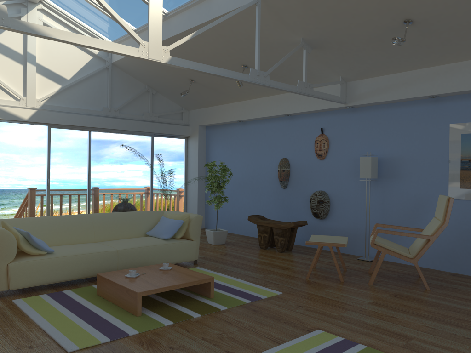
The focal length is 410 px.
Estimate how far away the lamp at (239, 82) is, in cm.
637.7
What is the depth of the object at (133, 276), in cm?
383.1
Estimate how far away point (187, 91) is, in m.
7.34
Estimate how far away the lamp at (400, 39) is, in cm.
442.5
